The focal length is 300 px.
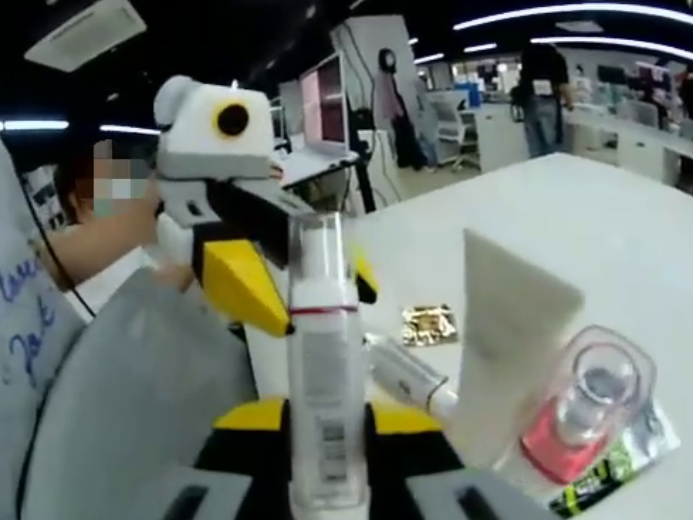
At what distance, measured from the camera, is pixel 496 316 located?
10.5cm

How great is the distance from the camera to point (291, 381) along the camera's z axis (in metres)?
0.101

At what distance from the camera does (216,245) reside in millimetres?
119

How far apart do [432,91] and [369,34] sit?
1.668 m

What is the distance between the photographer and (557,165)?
2.415ft

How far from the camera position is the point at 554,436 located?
3.00 inches

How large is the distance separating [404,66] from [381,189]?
3.016m

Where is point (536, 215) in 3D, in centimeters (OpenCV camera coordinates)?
(37.1, -8.9, 49.4)

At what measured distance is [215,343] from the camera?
32.6 centimetres

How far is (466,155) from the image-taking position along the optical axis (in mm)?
3091

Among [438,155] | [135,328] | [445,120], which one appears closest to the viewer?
[135,328]

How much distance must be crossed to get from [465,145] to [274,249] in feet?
11.243

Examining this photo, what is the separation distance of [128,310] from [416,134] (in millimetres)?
3765

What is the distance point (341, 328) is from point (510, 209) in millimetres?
563

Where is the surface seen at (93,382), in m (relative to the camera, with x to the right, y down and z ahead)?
(-0.197, 0.095, 0.154)

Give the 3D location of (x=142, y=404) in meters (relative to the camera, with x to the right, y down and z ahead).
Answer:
(-0.170, 0.121, 0.186)

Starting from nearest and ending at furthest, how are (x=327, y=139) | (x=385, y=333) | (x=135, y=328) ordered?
(x=135, y=328), (x=385, y=333), (x=327, y=139)

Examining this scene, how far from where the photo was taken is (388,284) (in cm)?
41.9

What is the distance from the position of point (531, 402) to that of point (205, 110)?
0.746ft

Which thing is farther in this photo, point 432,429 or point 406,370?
point 406,370

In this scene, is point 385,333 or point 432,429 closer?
point 432,429

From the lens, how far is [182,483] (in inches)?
1.83

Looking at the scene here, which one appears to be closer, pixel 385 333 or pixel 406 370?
pixel 406 370
